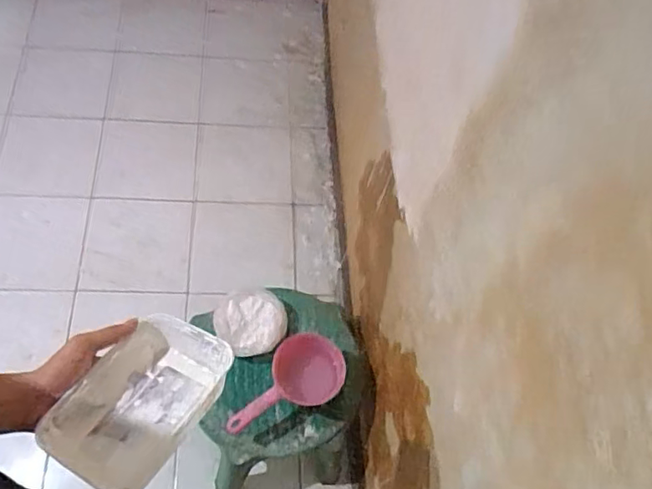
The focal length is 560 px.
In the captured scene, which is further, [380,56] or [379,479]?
[380,56]

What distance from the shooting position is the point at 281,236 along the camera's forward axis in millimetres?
1646

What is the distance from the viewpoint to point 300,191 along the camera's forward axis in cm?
170.9

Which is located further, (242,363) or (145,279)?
(145,279)

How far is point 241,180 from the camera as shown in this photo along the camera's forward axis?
5.710 feet

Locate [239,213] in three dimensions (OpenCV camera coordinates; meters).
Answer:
(-0.261, -0.093, 1.682)

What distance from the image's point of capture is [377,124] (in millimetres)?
1671

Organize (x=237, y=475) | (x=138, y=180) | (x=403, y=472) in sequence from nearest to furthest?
(x=403, y=472) → (x=237, y=475) → (x=138, y=180)

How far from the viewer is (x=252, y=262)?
62.93 inches

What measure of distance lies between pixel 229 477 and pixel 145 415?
2.906ft

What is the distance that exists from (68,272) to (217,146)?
0.598 meters

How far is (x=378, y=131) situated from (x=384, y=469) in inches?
36.96

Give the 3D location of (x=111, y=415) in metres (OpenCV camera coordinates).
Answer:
(-0.212, 0.168, 0.540)

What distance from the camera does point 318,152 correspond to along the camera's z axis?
1768mm

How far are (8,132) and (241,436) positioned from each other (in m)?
1.235

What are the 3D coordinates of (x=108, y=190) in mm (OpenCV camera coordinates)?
(-655, -163, 1660)

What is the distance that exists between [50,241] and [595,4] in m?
1.412

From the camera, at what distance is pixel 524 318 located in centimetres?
63.0

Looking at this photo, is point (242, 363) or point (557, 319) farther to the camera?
point (242, 363)

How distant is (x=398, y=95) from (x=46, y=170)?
1.056 metres

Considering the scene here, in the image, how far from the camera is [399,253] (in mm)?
1151

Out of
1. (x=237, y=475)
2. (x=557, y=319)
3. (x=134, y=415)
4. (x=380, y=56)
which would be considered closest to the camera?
(x=134, y=415)

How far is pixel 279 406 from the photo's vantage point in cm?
121.6
